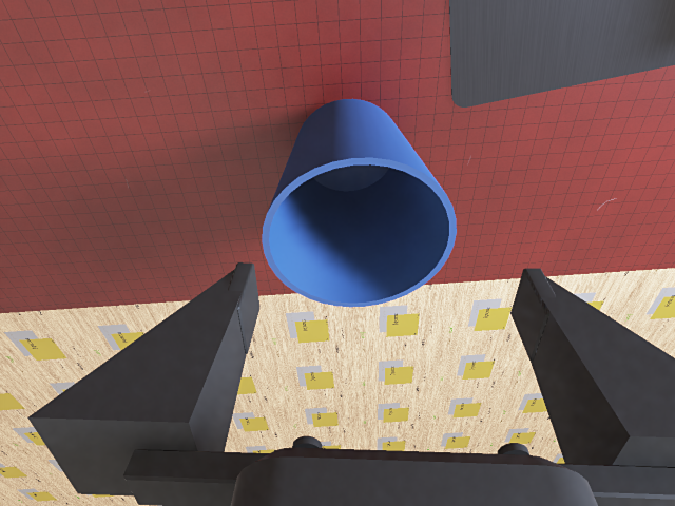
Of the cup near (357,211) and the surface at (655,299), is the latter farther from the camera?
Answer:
Yes.
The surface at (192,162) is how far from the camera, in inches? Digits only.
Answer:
10.2
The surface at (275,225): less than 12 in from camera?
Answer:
Yes.
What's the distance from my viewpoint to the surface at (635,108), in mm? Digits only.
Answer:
247
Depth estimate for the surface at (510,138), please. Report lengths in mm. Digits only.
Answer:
257
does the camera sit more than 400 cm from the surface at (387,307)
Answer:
No.
